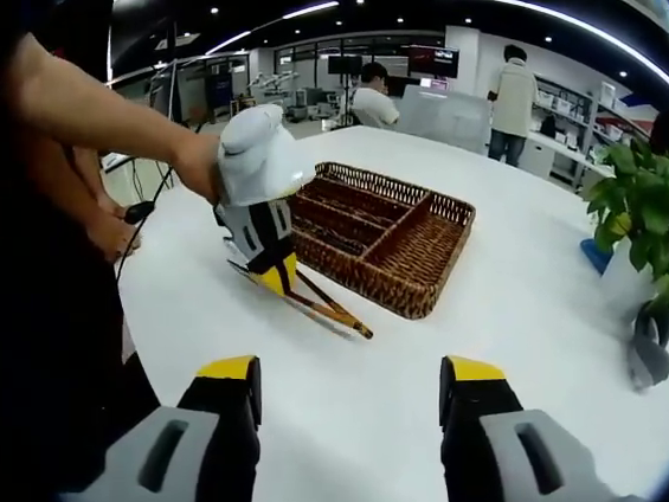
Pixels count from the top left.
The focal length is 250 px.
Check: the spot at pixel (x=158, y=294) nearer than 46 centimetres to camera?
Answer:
yes
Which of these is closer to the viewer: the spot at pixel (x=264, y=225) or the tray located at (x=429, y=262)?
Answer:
The spot at pixel (x=264, y=225) is in front.
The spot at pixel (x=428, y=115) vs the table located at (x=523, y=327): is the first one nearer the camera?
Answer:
no
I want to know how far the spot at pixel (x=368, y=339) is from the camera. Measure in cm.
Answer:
Looks like 26.6 centimetres.
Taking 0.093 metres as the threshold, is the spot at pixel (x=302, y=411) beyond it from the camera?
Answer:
yes
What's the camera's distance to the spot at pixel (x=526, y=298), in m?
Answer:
Roughly 0.291 metres.
